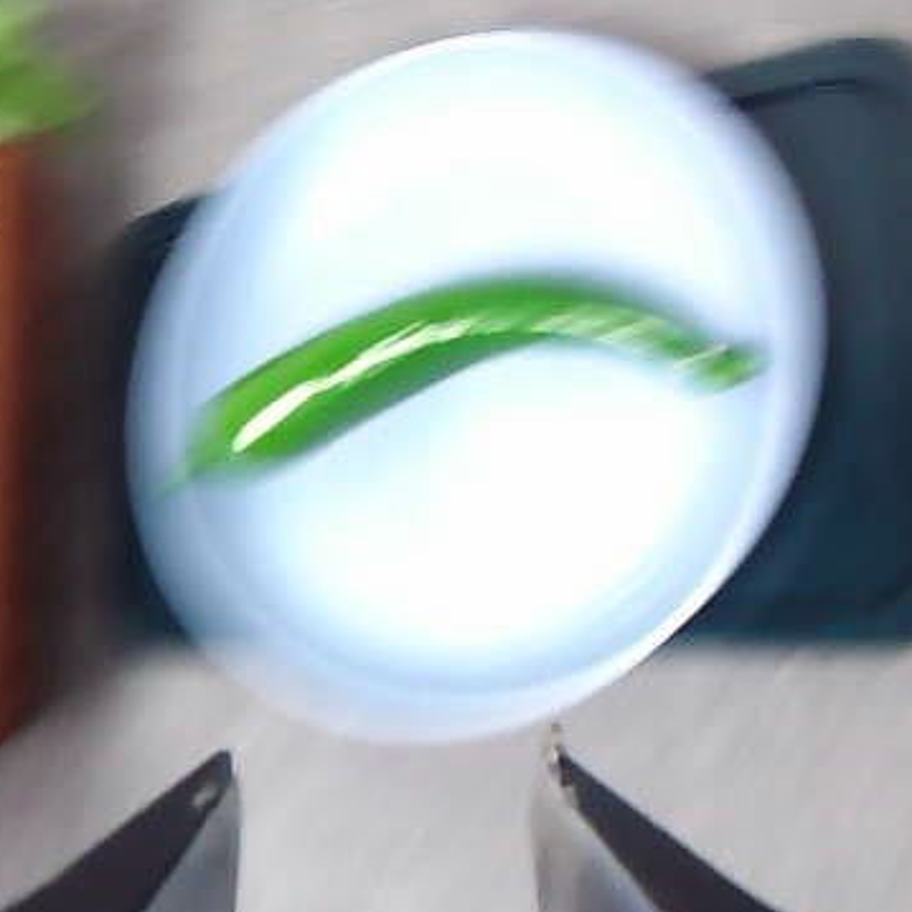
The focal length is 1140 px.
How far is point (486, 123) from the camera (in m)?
0.334
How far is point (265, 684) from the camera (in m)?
0.371
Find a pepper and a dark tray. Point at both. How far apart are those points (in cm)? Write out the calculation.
Pepper: at (336, 379), depth ≈ 33.1 cm
Dark tray: at (867, 552), depth ≈ 29.1 cm
Difference in the image plane ≈ 14.5 cm
Depth difference = 33.1 − 29.1 = 4.0 cm
Distance = √(difference in the image plane² + depth difference²) = √(14.5² + 4.0²) = 15.0 cm
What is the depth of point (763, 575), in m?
0.302
